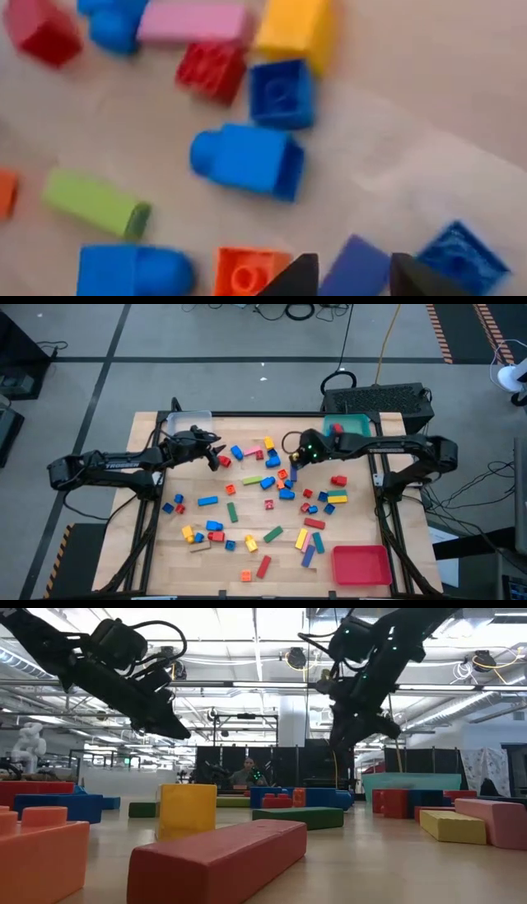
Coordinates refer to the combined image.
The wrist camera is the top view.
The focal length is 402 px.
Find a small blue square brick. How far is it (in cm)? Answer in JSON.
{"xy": [463, 253], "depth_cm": 17.3}
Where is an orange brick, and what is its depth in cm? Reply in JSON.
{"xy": [245, 275], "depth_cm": 20.5}
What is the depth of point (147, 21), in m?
0.258
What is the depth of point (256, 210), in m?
0.229
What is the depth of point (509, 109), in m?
0.198
